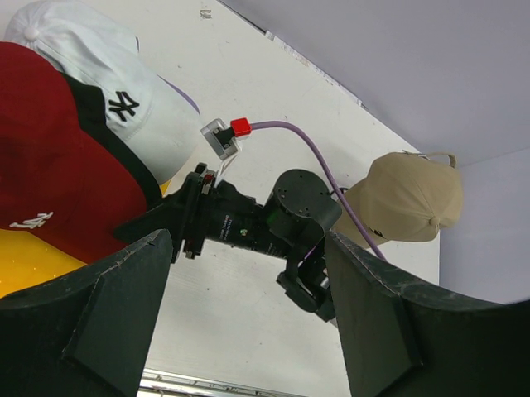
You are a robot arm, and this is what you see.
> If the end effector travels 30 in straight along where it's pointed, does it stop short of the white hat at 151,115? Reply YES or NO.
NO
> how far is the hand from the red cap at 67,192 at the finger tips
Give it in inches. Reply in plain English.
11.1 in from the fingertips.
